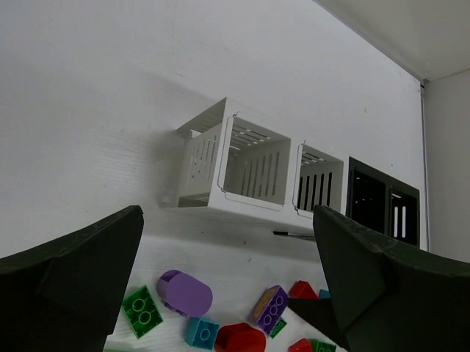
> sideways offset the white slatted container @ (247, 172) vs gripper
Round it.
Right 2 cm.
> Tell me the gap between the fingertips and the purple lego @ (183, 293). Round it.
Approximately 22 cm.
> how far the green lego @ (139, 307) from gripper fingers
Round it.
Approximately 23 cm.
> What forward advance puts the fingertips level with the white slatted container @ (247, 172)? Round it.
Approximately 16 cm.
